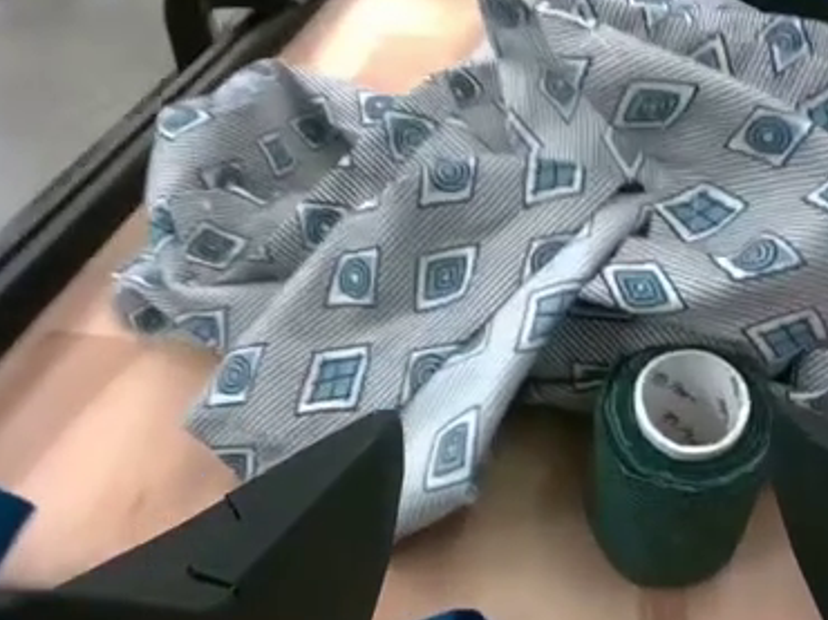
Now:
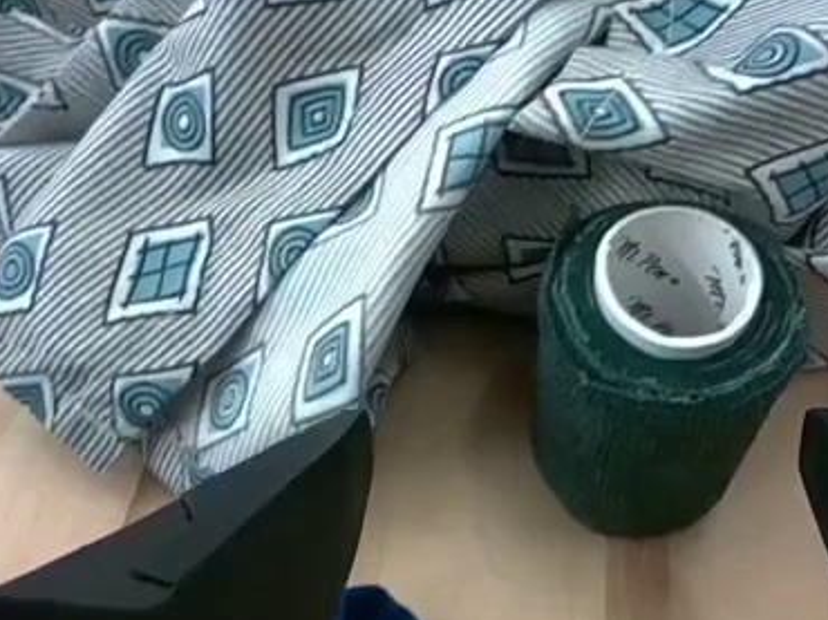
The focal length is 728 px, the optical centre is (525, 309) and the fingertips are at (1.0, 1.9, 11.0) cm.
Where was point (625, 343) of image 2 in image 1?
[653, 448]
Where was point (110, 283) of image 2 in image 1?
[300, 386]
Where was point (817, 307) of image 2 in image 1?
[800, 424]
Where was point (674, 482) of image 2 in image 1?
[688, 547]
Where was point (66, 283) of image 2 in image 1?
[271, 385]
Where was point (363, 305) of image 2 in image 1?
[477, 412]
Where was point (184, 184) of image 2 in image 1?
[352, 319]
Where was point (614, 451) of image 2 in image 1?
[644, 522]
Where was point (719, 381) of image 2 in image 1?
[715, 476]
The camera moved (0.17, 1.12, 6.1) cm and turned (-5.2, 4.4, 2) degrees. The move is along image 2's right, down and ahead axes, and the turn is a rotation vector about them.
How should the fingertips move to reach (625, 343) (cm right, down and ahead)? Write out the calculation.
Same point in image 1: (653, 448)
Lens distortion: small
Corrected for the turn = (653, 448) rotated by (5.2, -4.4, -2) degrees = (598, 376)
Shift in y = 376 - 343 = 33 px
Pixels from centre = 376 - 309 = 67 px
Depth = (focal length × move down - pixels from centre × move ahead) / shift = (728 × 1.12 - 67 × 6.1) / 33 = (815.36 - 408.7) / 33 = 406.66 / 33 = 12.3 cm
Right of the camera = (x - centre x) × depth / focal length = (625 - 525) × 12.3 / 728 = 1.7 cm
Down from the camera = (y - centre y) × depth / focal length = (343 - 309) × 12.3 / 728 = 0.6 cm
Offset = (right, down, depth) - fingertips = (1.7, 0.6, 12.3) - (1.0, 1.9, 11.0) = (0.7, -1.3, 1.3) cm
Between the fingers? no
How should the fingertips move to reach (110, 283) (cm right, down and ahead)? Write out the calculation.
Same point in image 1: (300, 386)
Lens distortion: small
Corrected for the turn = (300, 386) rotated by (5.2, -4.4, -2) degrees = (240, 330)
Shift in x = 240 - 110 = 130 px
Pixels from centre = 240 - 525 = -285 px
Depth = (focal length × move right - pixels from centre × move ahead) / shift = (728 × 0.17 - (-285) × 6.1) / 130 = (123.76 - (-1738.5)) / 130 = 1862.26 / 130 = 14.3 cm
Right of the camera = (x - centre x) × depth / focal length = (110 - 525) × 14.3 / 728 = -8.2 cm
Down from the camera = (y - centre y) × depth / focal length = (283 - 309) × 14.3 / 728 = -0.5 cm
Offset = (right, down, depth) - fingertips = (-8.2, -0.5, 14.3) - (1.0, 1.9, 11.0) = (-9.2, -2.4, 3.3) cm
Between the fingers? no
